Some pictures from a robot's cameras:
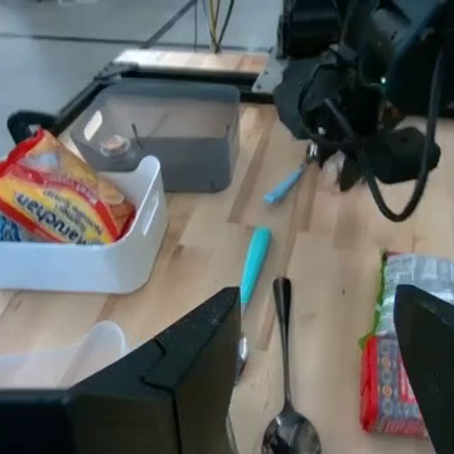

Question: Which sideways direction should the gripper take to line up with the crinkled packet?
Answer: Left.

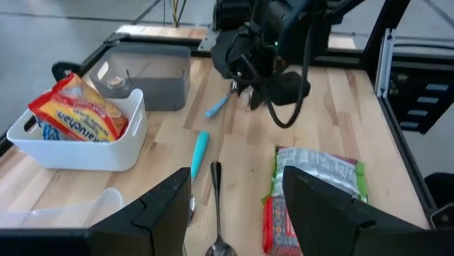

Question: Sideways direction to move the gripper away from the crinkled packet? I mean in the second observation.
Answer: Right.

